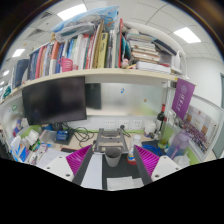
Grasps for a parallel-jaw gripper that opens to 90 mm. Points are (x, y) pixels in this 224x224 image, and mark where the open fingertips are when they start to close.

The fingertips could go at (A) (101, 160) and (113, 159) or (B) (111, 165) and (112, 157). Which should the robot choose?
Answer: B

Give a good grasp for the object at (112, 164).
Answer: [[104, 160], [121, 160]]

